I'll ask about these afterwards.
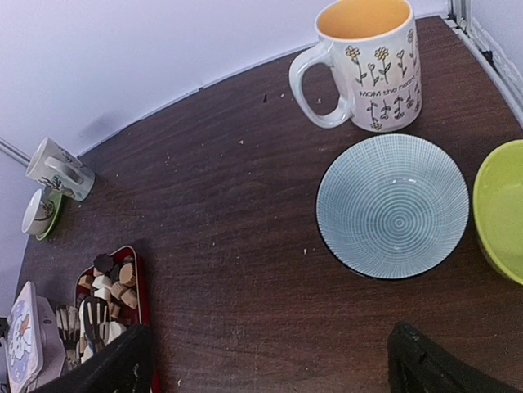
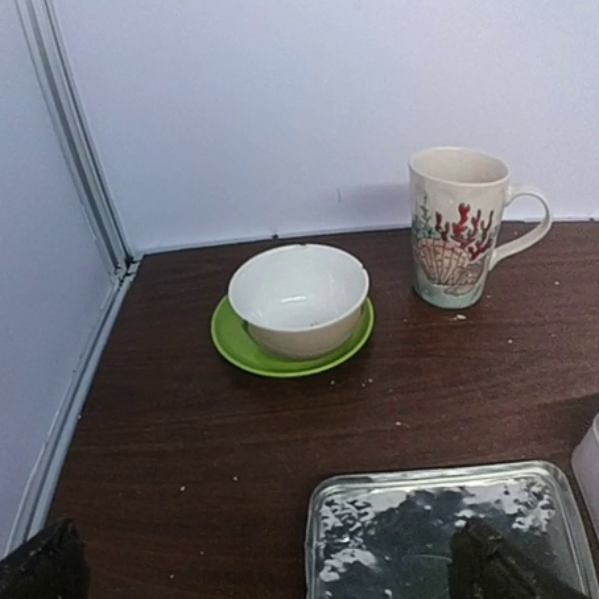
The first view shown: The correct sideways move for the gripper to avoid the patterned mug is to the left.
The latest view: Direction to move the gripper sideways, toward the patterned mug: right.
